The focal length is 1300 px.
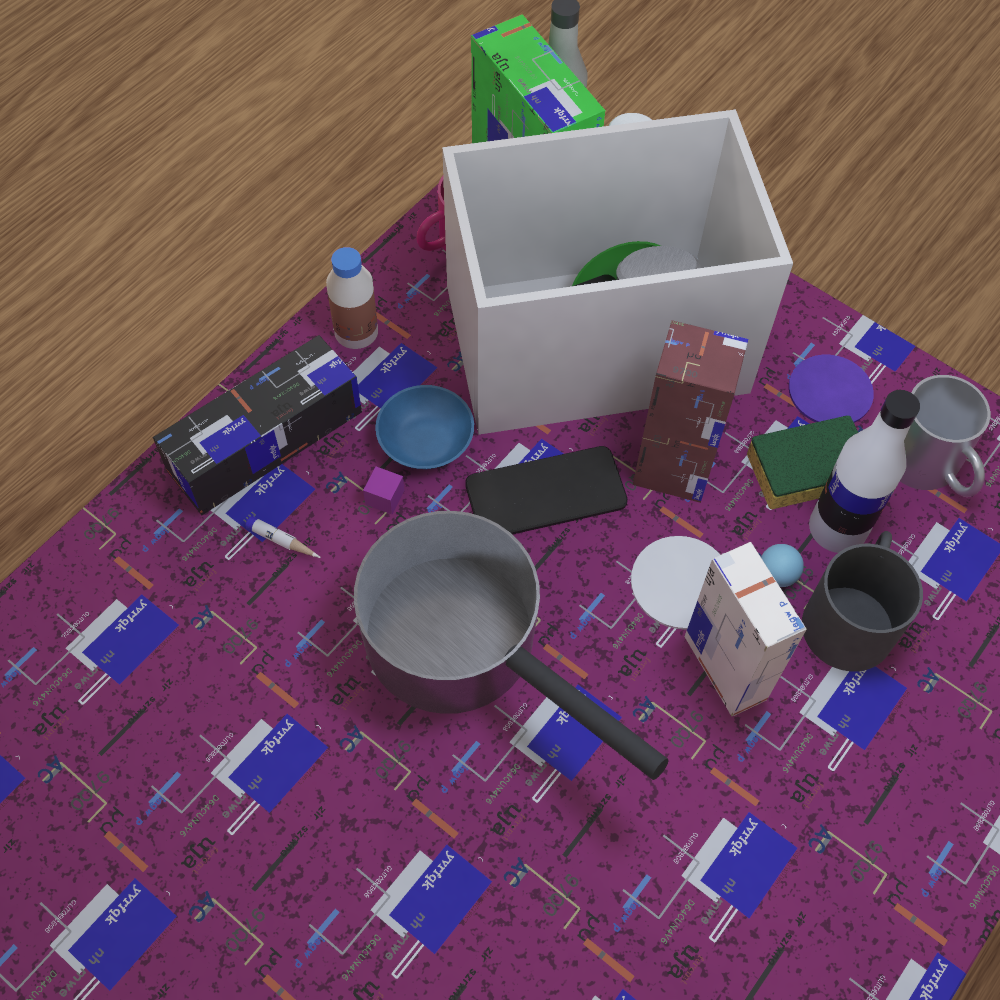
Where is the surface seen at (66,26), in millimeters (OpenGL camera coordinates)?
(-886, 968, -2649)

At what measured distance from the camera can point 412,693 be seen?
3.918ft

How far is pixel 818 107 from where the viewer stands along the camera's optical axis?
2.57m

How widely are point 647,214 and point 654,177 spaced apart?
0.06 meters

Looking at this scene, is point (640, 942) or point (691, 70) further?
point (691, 70)

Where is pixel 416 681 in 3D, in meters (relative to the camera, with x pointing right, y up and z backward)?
(-0.075, -0.162, -1.159)

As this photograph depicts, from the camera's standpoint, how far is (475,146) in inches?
50.40

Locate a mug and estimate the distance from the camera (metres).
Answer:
[947, 419], 1.359 metres

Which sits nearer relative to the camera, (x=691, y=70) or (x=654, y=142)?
(x=654, y=142)

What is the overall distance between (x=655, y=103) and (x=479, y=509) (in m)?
1.51

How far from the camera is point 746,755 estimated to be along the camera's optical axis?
1212mm

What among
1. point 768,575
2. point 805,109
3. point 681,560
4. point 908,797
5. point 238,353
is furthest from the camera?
point 805,109

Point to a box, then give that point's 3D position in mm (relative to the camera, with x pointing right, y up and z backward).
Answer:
[688,409], at (175, 84, -1204)

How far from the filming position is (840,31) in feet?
8.77

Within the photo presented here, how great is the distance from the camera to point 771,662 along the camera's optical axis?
3.695 ft

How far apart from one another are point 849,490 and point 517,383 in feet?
1.12

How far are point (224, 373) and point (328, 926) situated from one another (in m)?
1.30

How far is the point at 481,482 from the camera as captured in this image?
4.396 feet

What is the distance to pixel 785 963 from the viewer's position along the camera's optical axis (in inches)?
44.22
